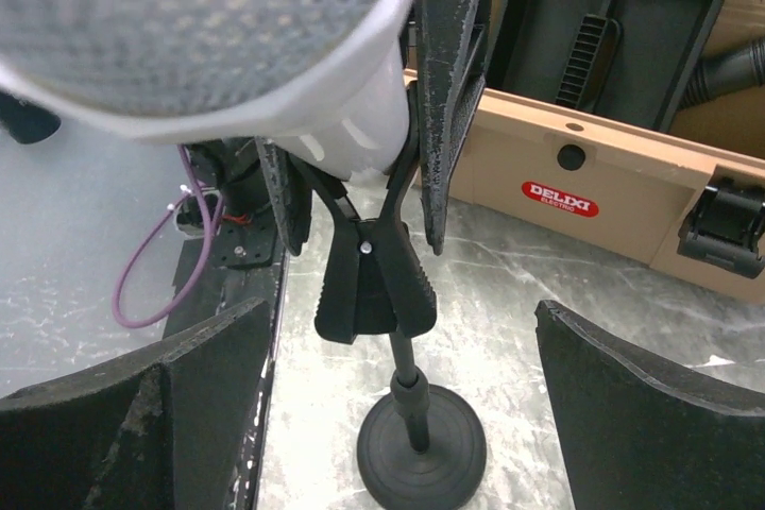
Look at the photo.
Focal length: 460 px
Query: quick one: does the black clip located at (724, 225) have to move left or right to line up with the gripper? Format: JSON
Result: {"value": "left"}
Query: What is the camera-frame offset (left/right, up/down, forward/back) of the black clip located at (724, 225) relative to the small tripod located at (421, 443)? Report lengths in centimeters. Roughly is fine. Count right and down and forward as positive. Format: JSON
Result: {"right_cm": 23, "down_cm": -17, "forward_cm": -2}
